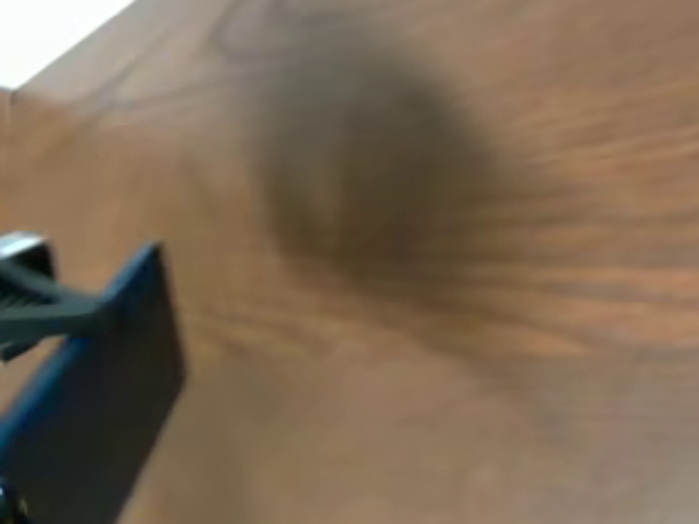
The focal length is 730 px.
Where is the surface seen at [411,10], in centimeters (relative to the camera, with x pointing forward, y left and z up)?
(41.7, -3.6, 14.4)

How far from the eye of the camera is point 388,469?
0.37 metres

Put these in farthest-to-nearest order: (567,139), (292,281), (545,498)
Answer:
(292,281), (567,139), (545,498)

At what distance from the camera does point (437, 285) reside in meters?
0.36

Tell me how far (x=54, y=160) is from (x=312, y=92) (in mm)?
454

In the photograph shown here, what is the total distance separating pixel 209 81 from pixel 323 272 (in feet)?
0.76

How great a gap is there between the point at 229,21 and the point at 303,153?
172 mm

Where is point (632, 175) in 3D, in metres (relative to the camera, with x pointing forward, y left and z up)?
(0.295, -0.117, 0.035)

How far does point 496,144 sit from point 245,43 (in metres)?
0.27

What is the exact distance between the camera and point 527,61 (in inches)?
13.66

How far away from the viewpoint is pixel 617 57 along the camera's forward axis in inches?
12.25

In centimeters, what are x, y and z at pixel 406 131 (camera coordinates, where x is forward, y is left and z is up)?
(40.2, -3.2, 7.2)

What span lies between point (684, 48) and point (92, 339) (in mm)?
254

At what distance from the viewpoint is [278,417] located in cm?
44.1

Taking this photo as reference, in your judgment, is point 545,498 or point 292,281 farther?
point 292,281

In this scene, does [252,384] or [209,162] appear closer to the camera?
[252,384]

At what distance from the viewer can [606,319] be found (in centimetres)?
29.2

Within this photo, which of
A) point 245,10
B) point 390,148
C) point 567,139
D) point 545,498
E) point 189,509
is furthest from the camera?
point 245,10

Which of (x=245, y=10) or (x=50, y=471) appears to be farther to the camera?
(x=245, y=10)

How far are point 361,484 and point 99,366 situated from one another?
0.17 meters

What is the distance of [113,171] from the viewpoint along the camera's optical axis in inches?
27.28

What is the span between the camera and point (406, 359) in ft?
1.22

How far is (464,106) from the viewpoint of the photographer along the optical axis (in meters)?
0.37
